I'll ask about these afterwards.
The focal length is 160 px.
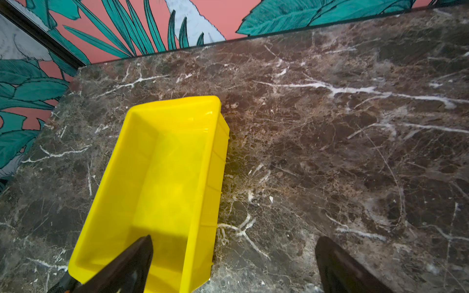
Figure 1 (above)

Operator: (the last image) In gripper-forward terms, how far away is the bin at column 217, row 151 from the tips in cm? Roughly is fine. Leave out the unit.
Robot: 15
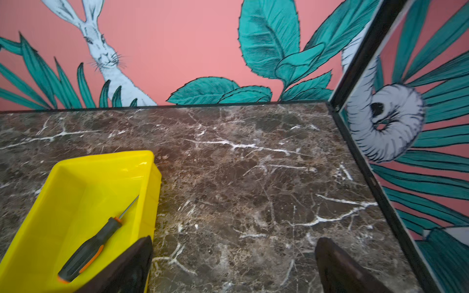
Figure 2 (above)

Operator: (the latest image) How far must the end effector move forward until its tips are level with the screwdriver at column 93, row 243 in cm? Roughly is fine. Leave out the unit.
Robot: 11
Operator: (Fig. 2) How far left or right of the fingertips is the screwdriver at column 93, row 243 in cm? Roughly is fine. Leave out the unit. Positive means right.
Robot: -22
